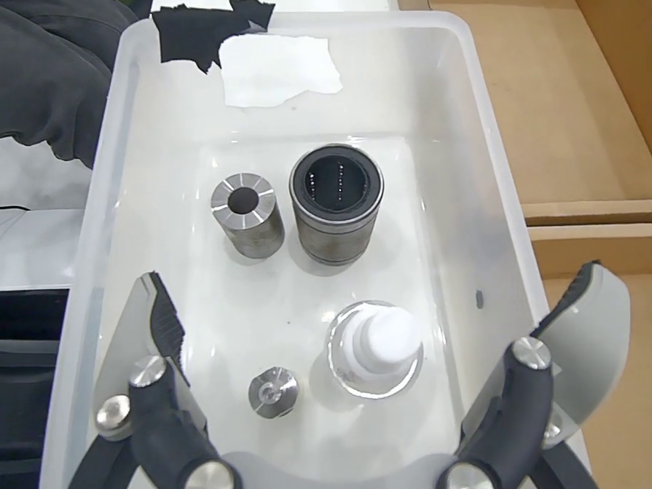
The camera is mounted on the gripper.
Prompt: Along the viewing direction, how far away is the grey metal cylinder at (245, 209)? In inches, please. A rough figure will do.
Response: 9 inches from the camera.

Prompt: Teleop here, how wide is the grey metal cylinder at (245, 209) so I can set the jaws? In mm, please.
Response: Just about 34 millimeters.

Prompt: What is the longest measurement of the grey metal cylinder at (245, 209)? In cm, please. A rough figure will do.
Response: I make the grey metal cylinder at (245, 209) about 6 centimeters.

